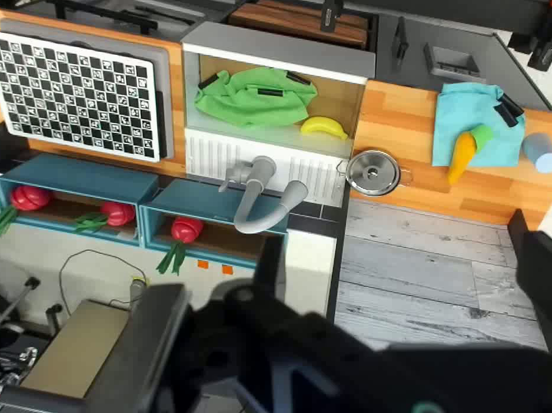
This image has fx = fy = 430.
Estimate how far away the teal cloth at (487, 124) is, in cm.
72.5
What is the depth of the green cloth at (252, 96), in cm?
87.4
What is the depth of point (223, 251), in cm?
88.3
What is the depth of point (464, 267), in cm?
79.3
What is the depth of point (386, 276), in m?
0.760
